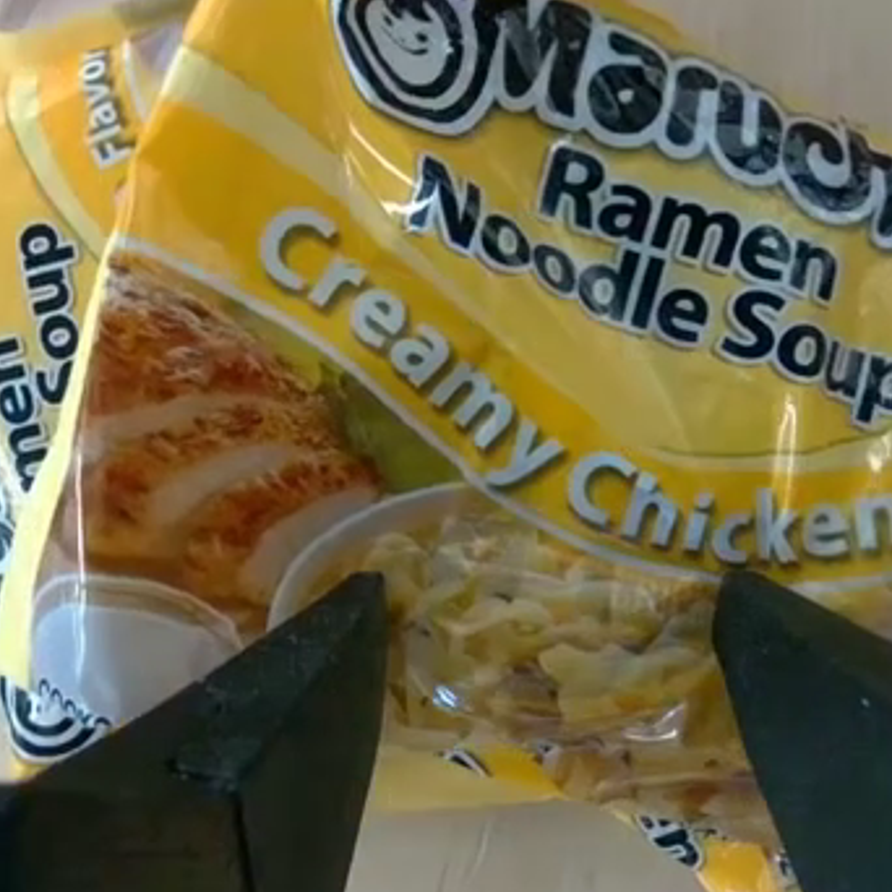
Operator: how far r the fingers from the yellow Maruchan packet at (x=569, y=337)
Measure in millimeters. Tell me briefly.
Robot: Measured from the fingertips, the yellow Maruchan packet at (x=569, y=337) is 40 millimeters away.
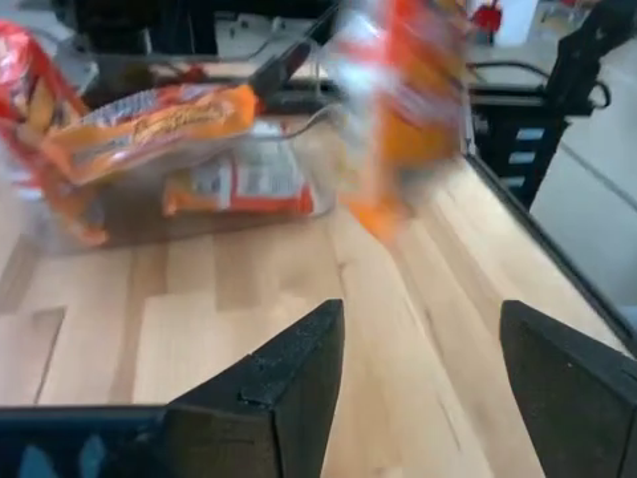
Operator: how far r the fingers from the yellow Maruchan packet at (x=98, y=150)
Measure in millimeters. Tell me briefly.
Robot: Measured from the fingertips, the yellow Maruchan packet at (x=98, y=150) is 254 millimeters away.
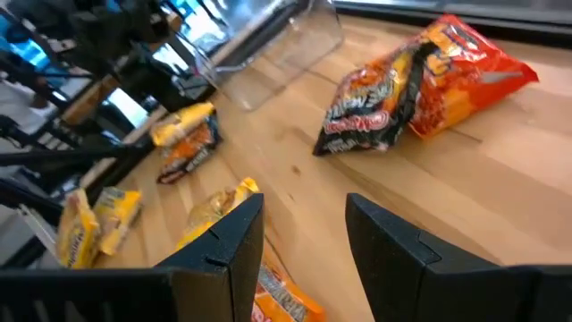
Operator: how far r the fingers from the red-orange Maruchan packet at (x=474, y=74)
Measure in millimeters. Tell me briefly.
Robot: Measured from the fingertips, the red-orange Maruchan packet at (x=474, y=74) is 268 millimeters away.
